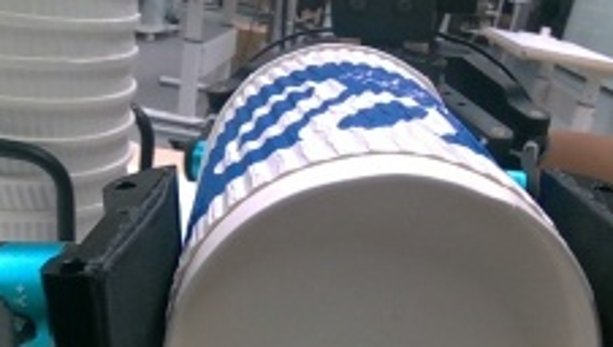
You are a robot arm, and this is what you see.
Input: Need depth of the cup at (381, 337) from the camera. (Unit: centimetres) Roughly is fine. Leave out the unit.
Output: 8
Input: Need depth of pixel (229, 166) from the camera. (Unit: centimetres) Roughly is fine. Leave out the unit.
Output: 9
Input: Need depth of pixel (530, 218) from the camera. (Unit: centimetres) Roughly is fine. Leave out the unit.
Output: 7
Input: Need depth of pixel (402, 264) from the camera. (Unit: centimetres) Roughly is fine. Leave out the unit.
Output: 7
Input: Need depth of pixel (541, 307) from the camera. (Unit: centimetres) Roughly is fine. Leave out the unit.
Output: 7
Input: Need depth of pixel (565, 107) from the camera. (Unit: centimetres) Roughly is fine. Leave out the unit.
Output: 338
